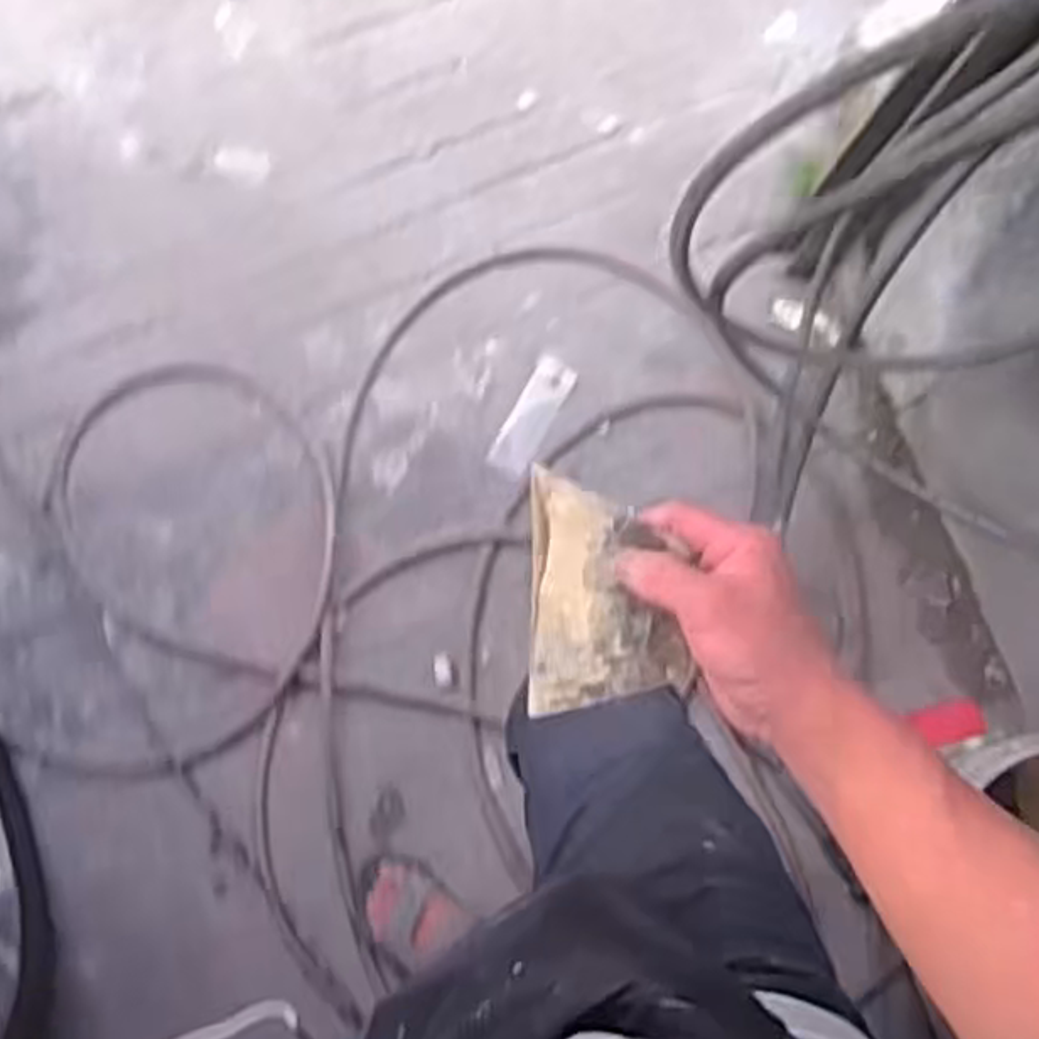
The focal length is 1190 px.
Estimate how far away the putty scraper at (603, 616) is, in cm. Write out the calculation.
Opposite edges: (537, 464), (537, 719)
Actual size ≈ 12.6 cm
Size in the image = 719 - 464 = 255 px
Distance from the camera = focal length · actual size / size in the image = 1190 · 12.6 / 255 = 58.8 cm
